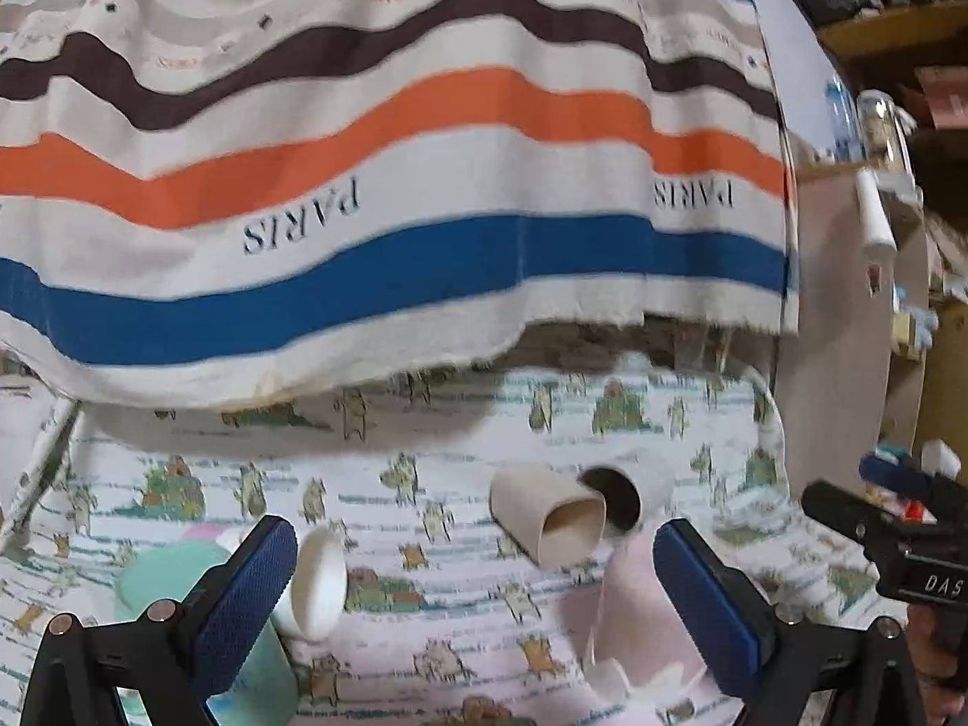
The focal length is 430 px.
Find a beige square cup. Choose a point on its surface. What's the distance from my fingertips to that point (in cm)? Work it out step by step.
Where the fingertips would meet: pixel (471, 507), depth ≈ 13.1 cm
Beige square cup: pixel (556, 526), depth ≈ 41.2 cm
Ahead = object depth − fingertip depth = 41.2 − 13.1 = 28.1 cm
Right of the fingertips ≈ 8.6 cm
Down from the fingertips ≈ 9.7 cm
Distance = √(ahead² + right² + down²) = √(28.1² + 8.6² + 9.7²) = 30.9 cm
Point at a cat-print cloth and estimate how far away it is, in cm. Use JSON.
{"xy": [449, 710], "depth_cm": 19.4}
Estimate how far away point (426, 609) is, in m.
0.289
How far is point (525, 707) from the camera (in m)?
0.197
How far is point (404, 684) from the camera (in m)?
0.212
